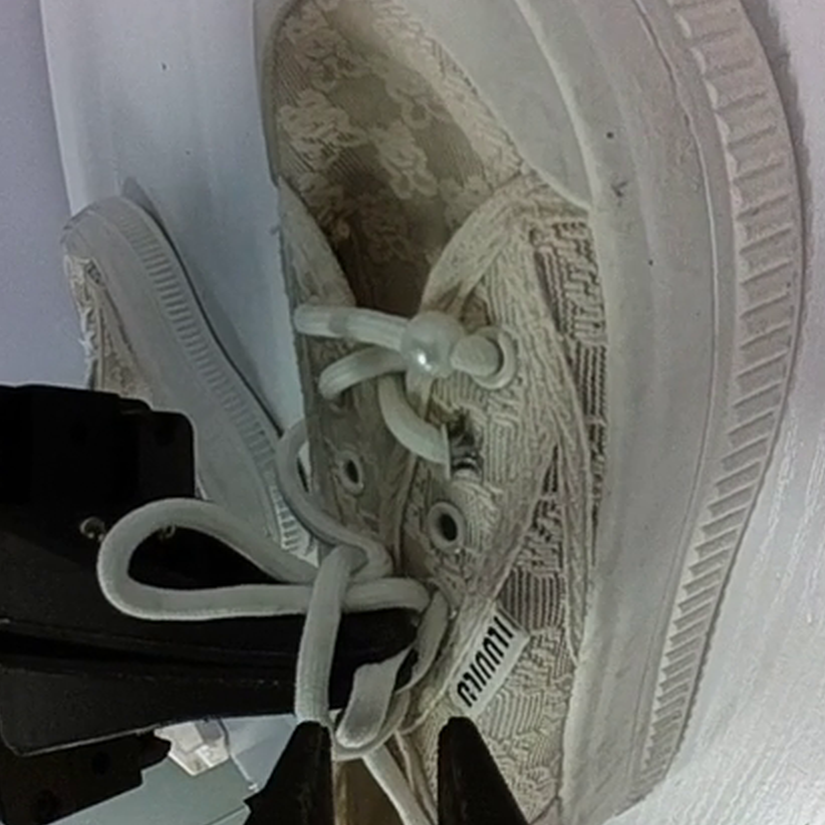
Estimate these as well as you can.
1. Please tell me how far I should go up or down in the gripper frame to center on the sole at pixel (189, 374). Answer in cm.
4.6 cm down
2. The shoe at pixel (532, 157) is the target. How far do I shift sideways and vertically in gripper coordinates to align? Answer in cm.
1.6 cm right; 7.8 cm up
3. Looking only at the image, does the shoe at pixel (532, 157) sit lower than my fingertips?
no
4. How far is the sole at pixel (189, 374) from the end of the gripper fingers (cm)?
roughly 25.4 cm
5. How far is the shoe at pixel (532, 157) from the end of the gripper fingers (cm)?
roughly 8.3 cm
